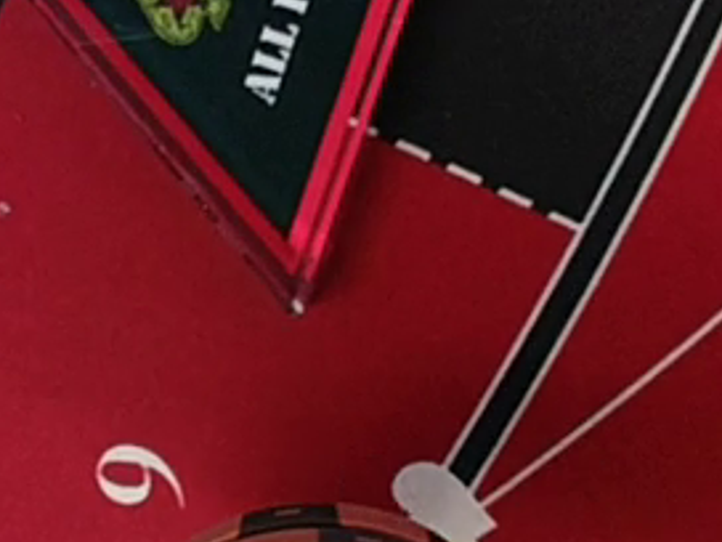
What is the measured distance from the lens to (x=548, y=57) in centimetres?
11.8

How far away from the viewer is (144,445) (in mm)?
127

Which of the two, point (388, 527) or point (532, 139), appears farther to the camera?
point (532, 139)

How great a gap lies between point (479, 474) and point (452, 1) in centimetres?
6.5

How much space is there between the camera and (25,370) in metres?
0.127

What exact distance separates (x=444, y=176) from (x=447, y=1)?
2.4 cm

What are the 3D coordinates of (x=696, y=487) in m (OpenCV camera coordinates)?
(0.049, 0.032, 0.123)

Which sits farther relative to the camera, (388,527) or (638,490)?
(638,490)

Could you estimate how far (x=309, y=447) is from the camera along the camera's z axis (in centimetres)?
12.6

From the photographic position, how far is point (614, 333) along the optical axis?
0.122m

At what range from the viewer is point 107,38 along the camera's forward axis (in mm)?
118

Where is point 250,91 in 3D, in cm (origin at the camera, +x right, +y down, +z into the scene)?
(-1.5, -2.4, 11.8)

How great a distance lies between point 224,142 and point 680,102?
0.206 ft

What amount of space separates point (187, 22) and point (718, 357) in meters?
0.087

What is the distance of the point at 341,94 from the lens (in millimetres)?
117

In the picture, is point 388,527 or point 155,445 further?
point 155,445

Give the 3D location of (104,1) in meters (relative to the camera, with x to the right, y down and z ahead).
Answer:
(-0.035, -0.037, 0.117)

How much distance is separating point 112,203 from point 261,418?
37 mm

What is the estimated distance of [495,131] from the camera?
0.393 ft

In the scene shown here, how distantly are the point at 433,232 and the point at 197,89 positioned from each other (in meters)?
0.037

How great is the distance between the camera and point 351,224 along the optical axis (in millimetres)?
122
